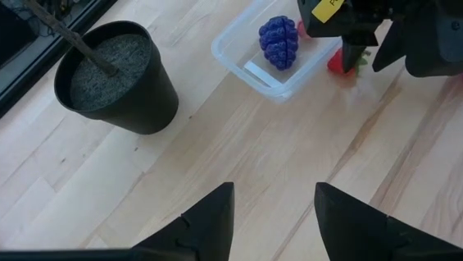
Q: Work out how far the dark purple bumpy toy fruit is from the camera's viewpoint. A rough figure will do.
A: Around 0.31 meters.
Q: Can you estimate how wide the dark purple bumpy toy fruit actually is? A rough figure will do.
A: Around 0.05 meters.
